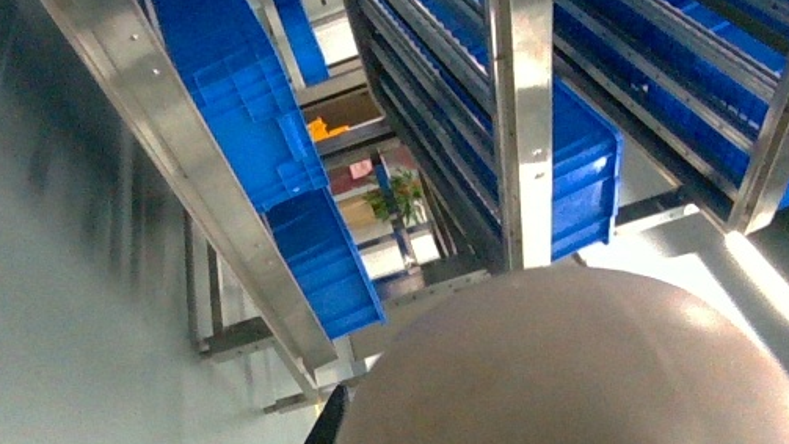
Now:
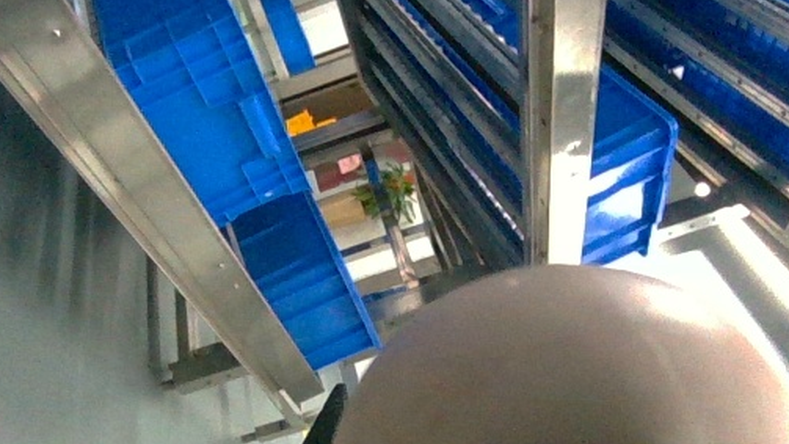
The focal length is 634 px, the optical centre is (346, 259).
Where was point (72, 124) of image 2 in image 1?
[161, 139]
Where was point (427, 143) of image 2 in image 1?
[427, 150]
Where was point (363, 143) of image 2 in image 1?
[372, 149]
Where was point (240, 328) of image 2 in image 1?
[273, 301]
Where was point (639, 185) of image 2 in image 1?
[595, 185]
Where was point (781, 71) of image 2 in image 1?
[720, 92]
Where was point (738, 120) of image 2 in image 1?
[690, 131]
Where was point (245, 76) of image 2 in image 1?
[282, 98]
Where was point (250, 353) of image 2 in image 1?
[278, 322]
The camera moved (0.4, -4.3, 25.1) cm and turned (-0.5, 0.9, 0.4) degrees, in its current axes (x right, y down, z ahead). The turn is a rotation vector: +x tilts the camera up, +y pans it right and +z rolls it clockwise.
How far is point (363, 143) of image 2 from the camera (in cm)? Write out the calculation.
Same point in image 1: (372, 149)
Lens distortion: small
Without the rotation = (372, 149) rotated by (0.5, -0.9, -0.4) degrees = (361, 143)
Disparity in x = 361 - 363 = -2 px, too small to triangulate
Depth by eye ~ 181.6 cm
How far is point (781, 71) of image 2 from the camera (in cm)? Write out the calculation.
Same point in image 1: (720, 92)
Lens distortion: small
Without the rotation = (720, 92) rotated by (0.5, -0.9, -0.4) degrees = (706, 85)
Disparity in x = 706 - 781 = -75 px
Pixels from centre = 706 - 346 = 360 px
Depth = (focal length * move right - pixels from centre * move ahead) / disparity = (634 * 0.4 - 360 * 25.1) / (-75) = (253.6 - 9036) / (-75) = -8782.4 / (-75) = 117.1 cm
